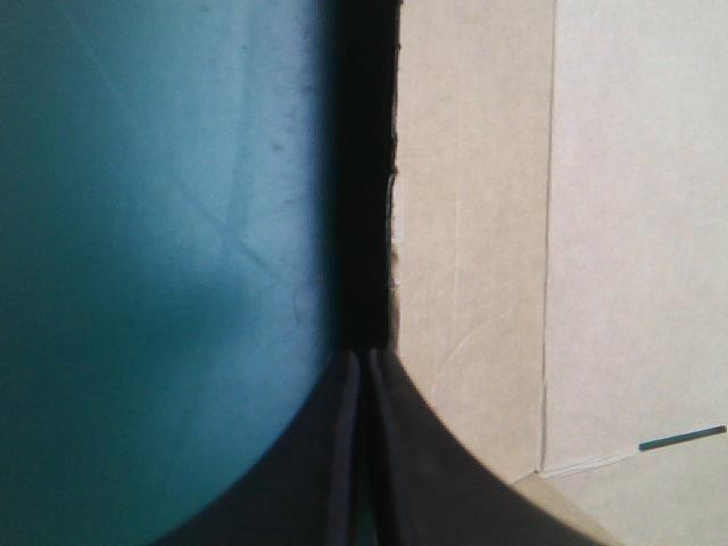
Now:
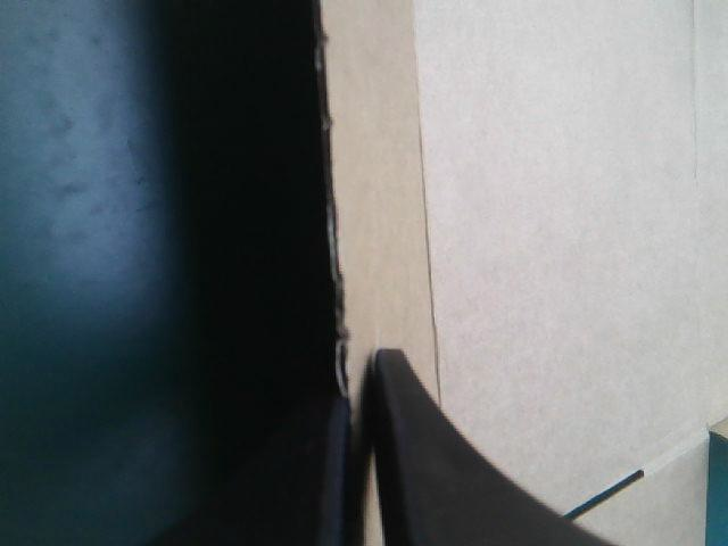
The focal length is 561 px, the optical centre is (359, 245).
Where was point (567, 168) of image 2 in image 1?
[676, 140]
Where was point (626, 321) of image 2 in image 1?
[722, 286]
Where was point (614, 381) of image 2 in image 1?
[705, 337]
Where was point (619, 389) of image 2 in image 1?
[709, 346]
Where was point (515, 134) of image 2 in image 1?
[632, 104]
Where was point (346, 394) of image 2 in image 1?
on the gripper
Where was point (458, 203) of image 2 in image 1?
[577, 151]
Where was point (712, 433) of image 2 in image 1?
out of view
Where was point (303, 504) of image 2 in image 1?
on the gripper
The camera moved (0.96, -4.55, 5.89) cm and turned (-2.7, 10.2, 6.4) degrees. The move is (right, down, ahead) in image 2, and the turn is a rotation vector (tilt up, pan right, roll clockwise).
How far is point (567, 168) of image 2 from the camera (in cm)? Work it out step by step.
Same point in image 1: (676, 140)
Lens distortion: small
Corrected for the turn = (676, 140) rotated by (2.7, -10.2, -6.4) degrees = (544, 94)
Disparity in y = 94 - 168 = -74 px
Pixels from centre = 94 - 245 = -151 px
Depth = (focal length * move down - pixels from centre * move ahead) / disparity = (561 * (-4.55) - (-151) * 5.89) / (-74) = (-2552.55 - (-889.39)) / (-74) = -1663.16 / (-74) = 22.5 cm
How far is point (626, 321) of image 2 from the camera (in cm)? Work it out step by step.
Same point in image 1: (722, 286)
Lens distortion: small
Corrected for the turn = (722, 286) rotated by (2.7, -10.2, -6.4) degrees = (594, 225)
Disparity in y = 225 - 321 = -96 px
Pixels from centre = 225 - 245 = -20 px
Depth = (focal length * move down - pixels from centre * move ahead) / disparity = (561 * (-4.55) - (-20) * 5.89) / (-96) = (-2552.55 - (-117.8)) / (-96) = -2434.75 / (-96) = 25.4 cm
